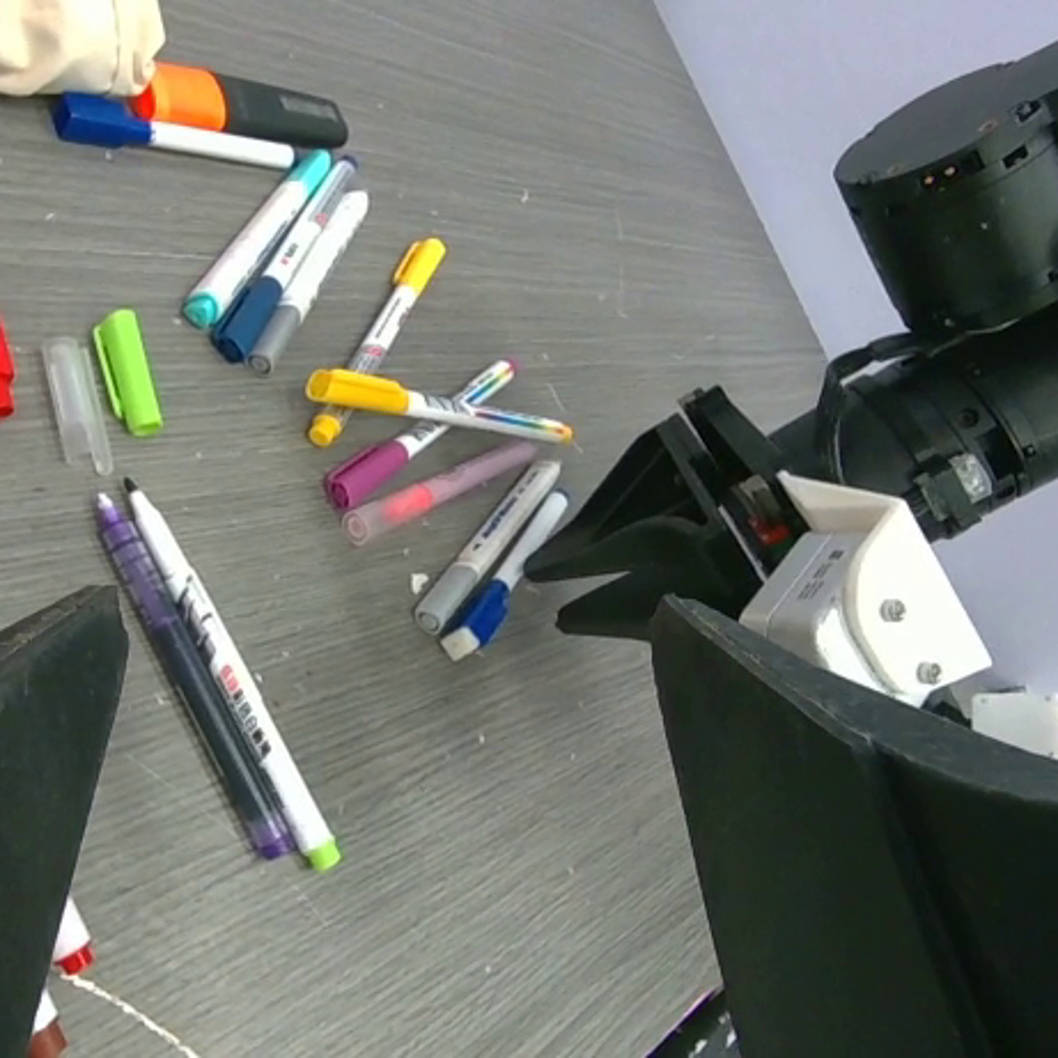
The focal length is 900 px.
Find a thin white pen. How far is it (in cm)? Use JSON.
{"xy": [304, 818], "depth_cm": 26.8}
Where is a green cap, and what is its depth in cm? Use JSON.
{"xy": [115, 336], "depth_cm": 29.1}
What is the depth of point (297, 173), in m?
0.382
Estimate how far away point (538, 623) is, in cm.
37.9
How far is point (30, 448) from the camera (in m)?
0.269
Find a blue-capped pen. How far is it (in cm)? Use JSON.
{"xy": [483, 616], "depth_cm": 34.3}
